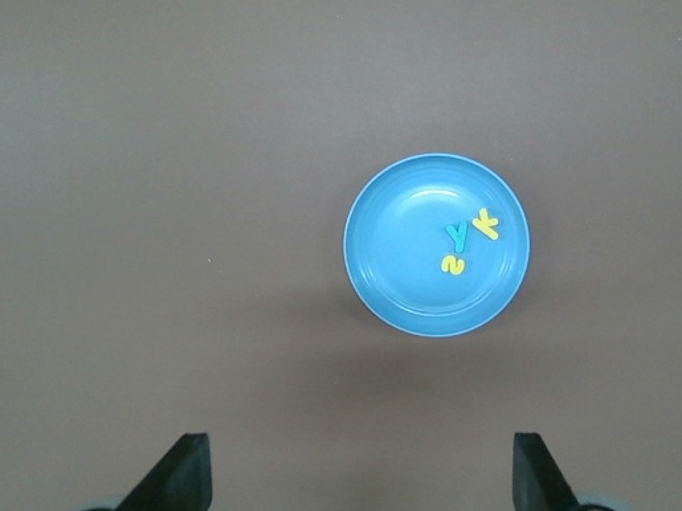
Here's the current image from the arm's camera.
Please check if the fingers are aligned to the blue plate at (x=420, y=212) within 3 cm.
no

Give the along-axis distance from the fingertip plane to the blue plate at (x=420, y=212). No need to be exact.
about 40 cm

